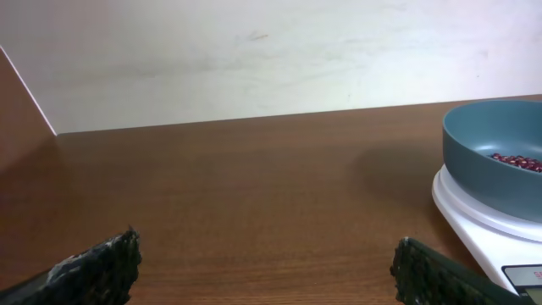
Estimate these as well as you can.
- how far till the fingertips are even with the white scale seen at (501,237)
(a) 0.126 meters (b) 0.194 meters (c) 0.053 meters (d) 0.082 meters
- (a) 0.126 meters
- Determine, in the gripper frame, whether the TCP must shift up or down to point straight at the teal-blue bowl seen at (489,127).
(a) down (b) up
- (a) down
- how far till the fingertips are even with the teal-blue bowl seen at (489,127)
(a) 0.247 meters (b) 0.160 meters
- (a) 0.247 meters
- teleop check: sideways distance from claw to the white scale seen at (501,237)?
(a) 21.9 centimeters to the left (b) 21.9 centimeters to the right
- (b) 21.9 centimeters to the right
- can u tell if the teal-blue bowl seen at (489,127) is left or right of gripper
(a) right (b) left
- (a) right
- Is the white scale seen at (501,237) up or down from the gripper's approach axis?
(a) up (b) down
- (b) down
